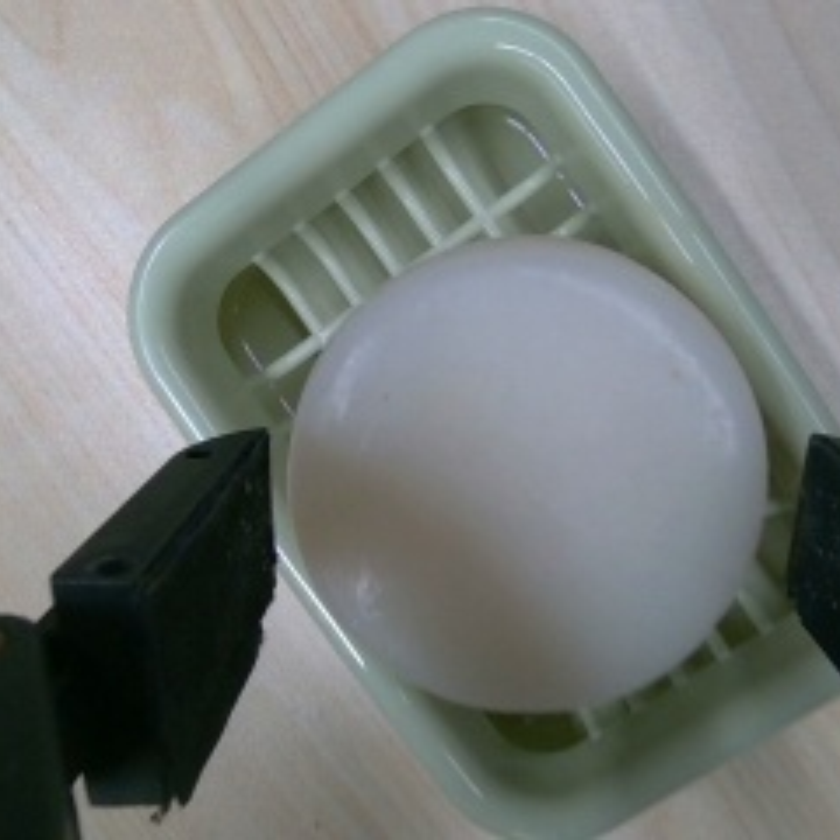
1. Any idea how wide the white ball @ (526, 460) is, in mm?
61 mm.
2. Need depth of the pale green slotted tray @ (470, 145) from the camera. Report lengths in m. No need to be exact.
0.13 m.
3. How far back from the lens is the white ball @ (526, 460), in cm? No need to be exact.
10 cm.
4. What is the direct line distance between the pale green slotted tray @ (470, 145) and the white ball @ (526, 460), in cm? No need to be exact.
6 cm.
